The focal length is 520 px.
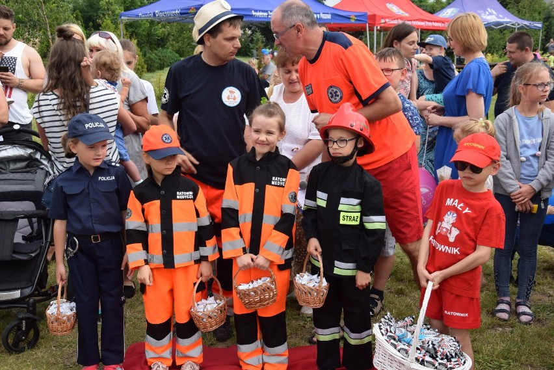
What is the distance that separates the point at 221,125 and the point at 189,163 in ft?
1.19

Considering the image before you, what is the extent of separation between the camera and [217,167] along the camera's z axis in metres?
3.81

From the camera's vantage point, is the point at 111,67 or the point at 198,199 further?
the point at 111,67

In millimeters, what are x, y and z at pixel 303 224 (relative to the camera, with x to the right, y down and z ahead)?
(174, 263, 3441)

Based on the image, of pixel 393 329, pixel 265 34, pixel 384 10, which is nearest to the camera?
pixel 393 329

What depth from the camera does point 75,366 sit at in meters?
3.79

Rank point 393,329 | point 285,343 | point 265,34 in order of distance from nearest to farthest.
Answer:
point 393,329, point 285,343, point 265,34

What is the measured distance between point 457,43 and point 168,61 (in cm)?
2346

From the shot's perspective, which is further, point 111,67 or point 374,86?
point 111,67

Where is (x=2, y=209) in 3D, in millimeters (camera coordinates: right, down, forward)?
(-2151, 188, 4070)

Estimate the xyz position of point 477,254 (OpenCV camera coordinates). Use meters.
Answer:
(1.16, 0.40, 3.01)

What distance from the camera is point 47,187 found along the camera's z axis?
408 centimetres

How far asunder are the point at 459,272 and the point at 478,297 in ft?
0.77

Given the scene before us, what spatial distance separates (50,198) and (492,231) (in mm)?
3144

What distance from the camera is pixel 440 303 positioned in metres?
3.26

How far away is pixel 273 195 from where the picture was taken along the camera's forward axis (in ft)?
11.1

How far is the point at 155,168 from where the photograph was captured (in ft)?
11.0

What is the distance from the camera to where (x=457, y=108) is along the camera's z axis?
4621 mm

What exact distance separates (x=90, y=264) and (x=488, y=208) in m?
2.55

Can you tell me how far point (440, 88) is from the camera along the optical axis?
6273mm

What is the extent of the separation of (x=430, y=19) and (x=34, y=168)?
19112 mm

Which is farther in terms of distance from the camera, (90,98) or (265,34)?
(265,34)

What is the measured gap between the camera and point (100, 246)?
346 centimetres
